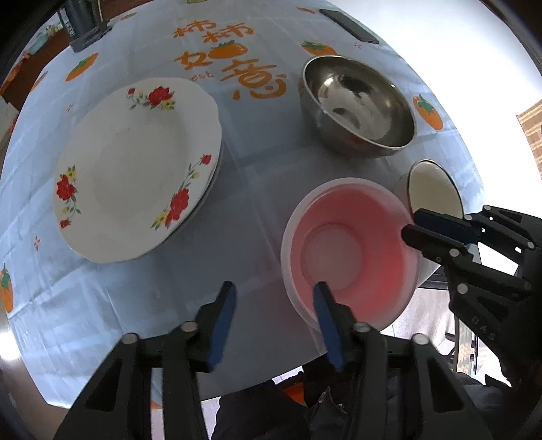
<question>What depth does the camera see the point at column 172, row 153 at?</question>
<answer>6.2 inches.</answer>
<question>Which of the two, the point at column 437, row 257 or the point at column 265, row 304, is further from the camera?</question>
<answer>The point at column 265, row 304.</answer>
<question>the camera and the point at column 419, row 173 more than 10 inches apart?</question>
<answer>No.</answer>
